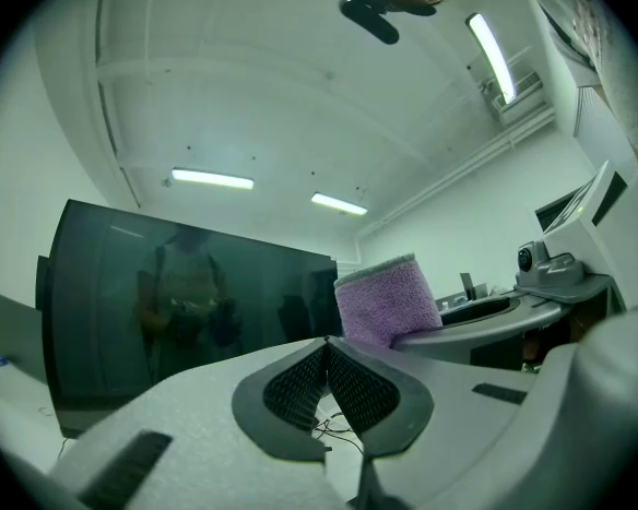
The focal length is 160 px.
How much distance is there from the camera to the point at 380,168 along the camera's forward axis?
286.0cm

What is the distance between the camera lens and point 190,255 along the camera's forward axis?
0.765 feet

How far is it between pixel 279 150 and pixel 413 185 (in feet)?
9.018

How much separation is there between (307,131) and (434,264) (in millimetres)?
3098

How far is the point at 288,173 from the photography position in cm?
282.7

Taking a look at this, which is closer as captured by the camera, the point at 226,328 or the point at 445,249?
the point at 226,328

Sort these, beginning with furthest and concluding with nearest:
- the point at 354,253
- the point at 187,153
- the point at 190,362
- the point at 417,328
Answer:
the point at 354,253 > the point at 187,153 > the point at 190,362 > the point at 417,328

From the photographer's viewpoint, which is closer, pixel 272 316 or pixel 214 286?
pixel 214 286

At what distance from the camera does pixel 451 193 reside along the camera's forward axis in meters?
2.407

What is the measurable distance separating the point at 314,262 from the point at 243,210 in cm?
360.2

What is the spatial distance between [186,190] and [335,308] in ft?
12.311

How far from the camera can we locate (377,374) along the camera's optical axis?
59 mm

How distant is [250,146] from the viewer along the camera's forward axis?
2231 millimetres

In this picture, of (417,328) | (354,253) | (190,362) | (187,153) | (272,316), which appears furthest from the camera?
(354,253)

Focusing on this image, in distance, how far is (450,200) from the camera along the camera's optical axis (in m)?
2.430

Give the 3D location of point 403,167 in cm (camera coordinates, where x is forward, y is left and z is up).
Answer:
(281.6, -166.3, 173.1)

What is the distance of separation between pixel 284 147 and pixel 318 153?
1.870 ft

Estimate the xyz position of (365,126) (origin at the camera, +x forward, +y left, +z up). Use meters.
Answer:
(2.081, -0.699, 1.965)

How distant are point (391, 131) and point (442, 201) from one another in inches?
61.93

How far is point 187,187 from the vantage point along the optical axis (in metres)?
2.584

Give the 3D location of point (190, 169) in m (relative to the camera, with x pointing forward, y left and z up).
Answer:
(1.785, 1.762, 1.173)

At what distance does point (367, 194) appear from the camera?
3.522 meters

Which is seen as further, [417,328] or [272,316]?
[272,316]
